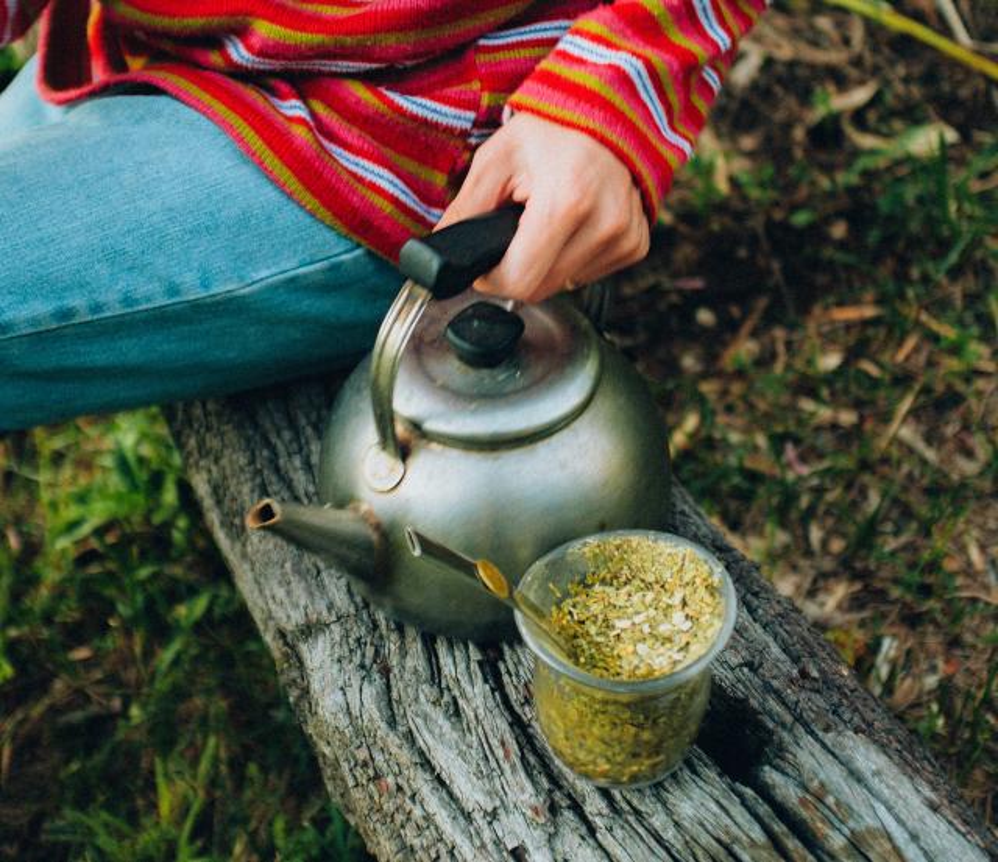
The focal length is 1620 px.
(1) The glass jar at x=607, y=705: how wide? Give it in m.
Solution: Approximately 0.081 m.
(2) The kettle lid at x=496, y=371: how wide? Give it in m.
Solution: Approximately 0.096 m.
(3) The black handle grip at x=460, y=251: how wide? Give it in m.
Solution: Approximately 0.024 m.
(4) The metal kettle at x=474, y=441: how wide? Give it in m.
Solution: Approximately 0.166 m.
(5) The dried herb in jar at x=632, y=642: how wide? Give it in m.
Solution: Approximately 0.074 m.
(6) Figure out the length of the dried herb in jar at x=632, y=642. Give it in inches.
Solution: Approximately 4.4 in.
